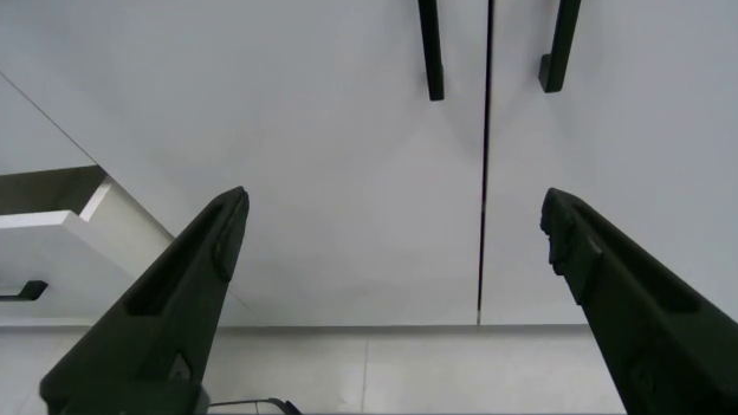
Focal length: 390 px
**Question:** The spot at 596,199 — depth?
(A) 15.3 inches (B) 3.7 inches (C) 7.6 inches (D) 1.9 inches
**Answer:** (A)

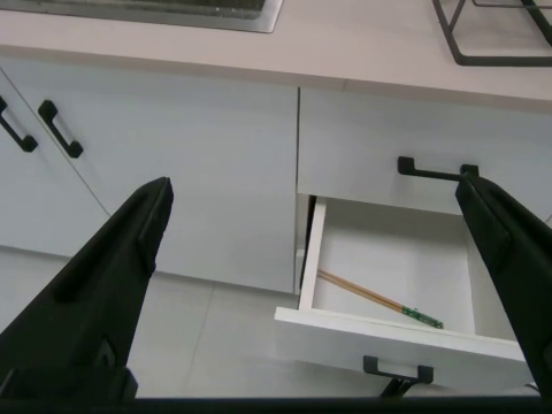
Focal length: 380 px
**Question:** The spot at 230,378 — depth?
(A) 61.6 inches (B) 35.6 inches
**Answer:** (B)

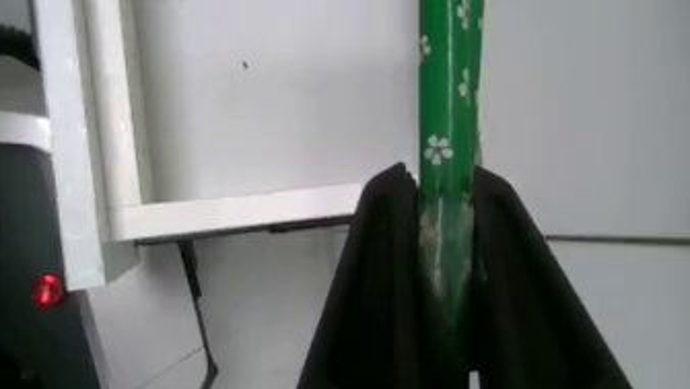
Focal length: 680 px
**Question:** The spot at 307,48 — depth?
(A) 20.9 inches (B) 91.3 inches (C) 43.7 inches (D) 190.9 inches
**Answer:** (A)

